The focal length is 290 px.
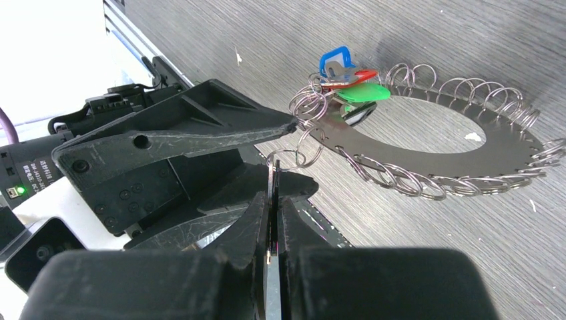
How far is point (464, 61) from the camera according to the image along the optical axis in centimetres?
20.8

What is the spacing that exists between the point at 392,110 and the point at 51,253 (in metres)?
0.269

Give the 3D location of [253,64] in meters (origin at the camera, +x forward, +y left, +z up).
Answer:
(0.359, 0.032, 0.124)

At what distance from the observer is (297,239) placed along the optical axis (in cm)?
8.4

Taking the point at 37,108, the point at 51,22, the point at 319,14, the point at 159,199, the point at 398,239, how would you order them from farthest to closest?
the point at 37,108, the point at 51,22, the point at 398,239, the point at 319,14, the point at 159,199

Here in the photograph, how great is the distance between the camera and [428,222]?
276mm

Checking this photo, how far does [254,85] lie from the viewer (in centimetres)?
37.1

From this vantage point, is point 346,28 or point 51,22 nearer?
point 346,28

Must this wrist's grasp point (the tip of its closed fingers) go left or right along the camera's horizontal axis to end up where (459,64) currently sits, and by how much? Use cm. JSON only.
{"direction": "right", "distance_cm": 13.6}

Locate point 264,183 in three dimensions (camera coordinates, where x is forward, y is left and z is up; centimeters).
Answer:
(18.3, 0.9, -1.2)

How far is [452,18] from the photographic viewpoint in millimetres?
204

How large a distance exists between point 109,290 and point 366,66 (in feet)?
0.884

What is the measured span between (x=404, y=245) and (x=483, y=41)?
7.95 inches

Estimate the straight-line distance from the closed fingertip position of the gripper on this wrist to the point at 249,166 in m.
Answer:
0.064

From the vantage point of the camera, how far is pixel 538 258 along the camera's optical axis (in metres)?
0.222

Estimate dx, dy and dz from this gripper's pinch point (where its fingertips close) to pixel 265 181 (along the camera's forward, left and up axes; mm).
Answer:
(35, 6, 7)

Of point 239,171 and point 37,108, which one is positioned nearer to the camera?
point 239,171

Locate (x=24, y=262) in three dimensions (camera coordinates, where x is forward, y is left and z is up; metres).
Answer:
(0.148, 0.132, -0.051)

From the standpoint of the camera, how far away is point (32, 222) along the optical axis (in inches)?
6.51

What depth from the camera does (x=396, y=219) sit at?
0.979ft

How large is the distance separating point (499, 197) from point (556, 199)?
32 mm

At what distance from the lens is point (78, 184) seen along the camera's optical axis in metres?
0.145

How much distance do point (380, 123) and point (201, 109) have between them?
0.178 meters

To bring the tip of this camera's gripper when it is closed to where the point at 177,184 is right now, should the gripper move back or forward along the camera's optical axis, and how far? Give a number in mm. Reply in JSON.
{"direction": "forward", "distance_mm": 37}

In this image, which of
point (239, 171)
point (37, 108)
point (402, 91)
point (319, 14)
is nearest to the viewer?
point (239, 171)

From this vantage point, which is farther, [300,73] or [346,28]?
[300,73]

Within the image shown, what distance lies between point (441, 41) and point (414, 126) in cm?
7.0
